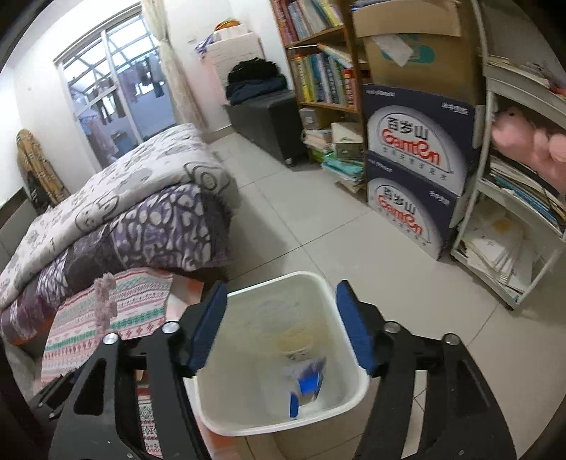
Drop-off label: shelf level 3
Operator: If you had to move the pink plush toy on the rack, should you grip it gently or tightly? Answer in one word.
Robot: Gently
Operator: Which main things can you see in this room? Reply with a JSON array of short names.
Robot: ["bed", "patterned bedding", "window", "curtain", "bookshelf", "books", "cardboard box", "dark printed boxes", "metal shelf rack", "pink plush toy", "white tub"]
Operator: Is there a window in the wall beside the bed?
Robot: Yes, there is.
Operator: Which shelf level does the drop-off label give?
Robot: Shelf level 3
Operator: Figure out whether the point seen at <295, 345> or the spot at pixel <346, 231> is nearer the camera.
Robot: point seen at <295, 345>
